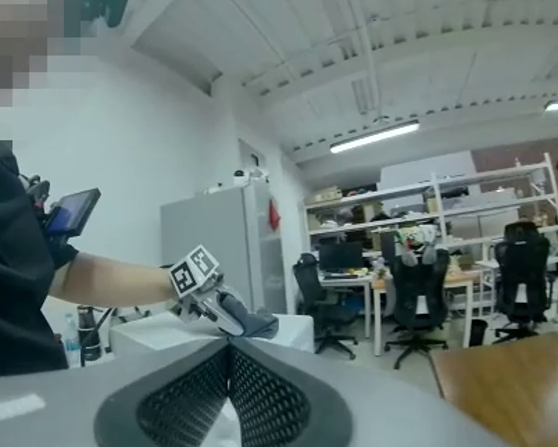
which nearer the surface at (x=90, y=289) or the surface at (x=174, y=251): The surface at (x=90, y=289).
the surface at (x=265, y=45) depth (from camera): 5 ft.
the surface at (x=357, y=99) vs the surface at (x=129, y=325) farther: The surface at (x=357, y=99).
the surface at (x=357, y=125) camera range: 10 ft.
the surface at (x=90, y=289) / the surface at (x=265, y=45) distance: 7 ft.
